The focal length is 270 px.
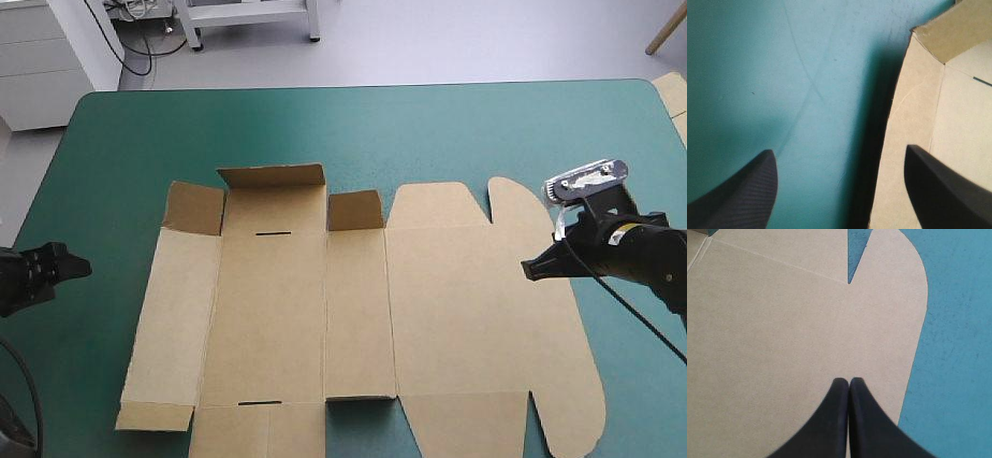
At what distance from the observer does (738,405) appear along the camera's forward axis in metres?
0.29

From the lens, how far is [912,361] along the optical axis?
0.32 m

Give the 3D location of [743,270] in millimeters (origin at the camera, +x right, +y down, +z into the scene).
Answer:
(-116, -88, 329)

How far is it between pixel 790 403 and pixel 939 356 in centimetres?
18.0

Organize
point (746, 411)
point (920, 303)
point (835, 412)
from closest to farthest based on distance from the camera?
point (835, 412), point (746, 411), point (920, 303)

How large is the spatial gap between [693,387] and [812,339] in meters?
0.13

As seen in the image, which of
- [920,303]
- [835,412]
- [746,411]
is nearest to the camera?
[835,412]

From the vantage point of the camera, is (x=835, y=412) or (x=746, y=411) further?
(x=746, y=411)

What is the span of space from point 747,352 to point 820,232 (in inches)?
7.06

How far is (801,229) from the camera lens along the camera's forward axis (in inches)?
13.78

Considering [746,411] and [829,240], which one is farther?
[829,240]

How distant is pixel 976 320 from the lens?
340 millimetres

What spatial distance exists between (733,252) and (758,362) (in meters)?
0.14

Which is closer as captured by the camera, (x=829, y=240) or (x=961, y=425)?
(x=961, y=425)

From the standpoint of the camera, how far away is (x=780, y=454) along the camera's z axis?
6.8cm

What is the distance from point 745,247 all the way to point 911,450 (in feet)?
1.09

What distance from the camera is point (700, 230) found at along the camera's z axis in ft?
1.08

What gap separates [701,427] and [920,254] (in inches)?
12.84

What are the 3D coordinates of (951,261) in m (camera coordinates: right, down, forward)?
(0.149, -0.109, 0.357)

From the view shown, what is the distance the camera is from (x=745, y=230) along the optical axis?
0.34 m

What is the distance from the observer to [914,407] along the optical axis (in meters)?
0.31

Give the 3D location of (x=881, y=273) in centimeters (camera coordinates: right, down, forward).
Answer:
(5.4, -9.0, 34.5)

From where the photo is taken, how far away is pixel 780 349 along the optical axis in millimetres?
310
